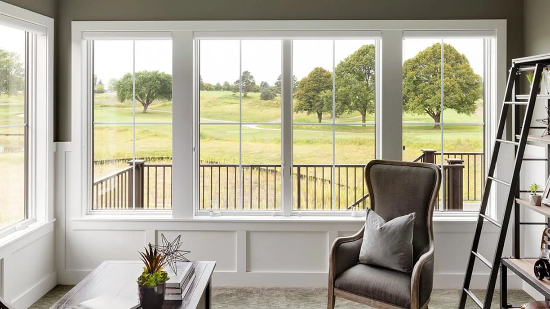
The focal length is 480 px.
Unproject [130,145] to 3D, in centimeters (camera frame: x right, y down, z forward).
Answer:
(-129, -8, 433)

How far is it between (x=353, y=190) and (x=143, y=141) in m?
1.93

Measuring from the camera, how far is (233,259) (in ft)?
13.8

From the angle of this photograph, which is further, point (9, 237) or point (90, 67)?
point (90, 67)

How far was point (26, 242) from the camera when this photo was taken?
3.71 metres

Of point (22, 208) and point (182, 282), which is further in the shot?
point (22, 208)

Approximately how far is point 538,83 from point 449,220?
154 cm

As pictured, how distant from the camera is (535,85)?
293cm

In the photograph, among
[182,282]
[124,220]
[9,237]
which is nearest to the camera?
[182,282]

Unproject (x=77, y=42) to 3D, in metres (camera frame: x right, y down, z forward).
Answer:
(-1.70, -0.96, 4.16)

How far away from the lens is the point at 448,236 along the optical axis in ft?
13.6

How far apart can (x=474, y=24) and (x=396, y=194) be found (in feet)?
5.42

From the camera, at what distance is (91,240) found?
4.23 m

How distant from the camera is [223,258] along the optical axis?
4195 mm

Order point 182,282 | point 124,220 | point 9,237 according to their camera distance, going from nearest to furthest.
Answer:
point 182,282 → point 9,237 → point 124,220

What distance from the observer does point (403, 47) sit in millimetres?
4195

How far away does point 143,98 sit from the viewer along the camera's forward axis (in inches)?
170

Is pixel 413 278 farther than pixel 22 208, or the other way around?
pixel 22 208

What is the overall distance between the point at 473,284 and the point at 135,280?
2865mm

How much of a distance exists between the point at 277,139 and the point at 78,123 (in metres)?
1.74

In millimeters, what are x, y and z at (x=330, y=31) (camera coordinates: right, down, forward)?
(476, -1047, 4113)

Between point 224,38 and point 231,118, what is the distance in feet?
2.30

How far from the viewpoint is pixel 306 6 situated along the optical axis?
412 cm
